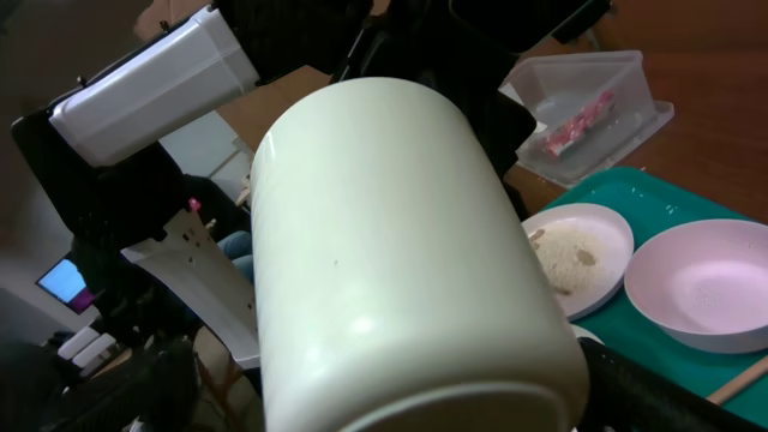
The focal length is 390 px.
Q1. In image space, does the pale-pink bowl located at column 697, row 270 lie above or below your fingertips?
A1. above

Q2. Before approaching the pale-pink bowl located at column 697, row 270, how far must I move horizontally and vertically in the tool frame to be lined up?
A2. right 29.5 centimetres, then down 12.6 centimetres

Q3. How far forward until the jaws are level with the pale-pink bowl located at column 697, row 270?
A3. 23.7 centimetres

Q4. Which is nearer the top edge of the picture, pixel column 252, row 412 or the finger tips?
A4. the finger tips

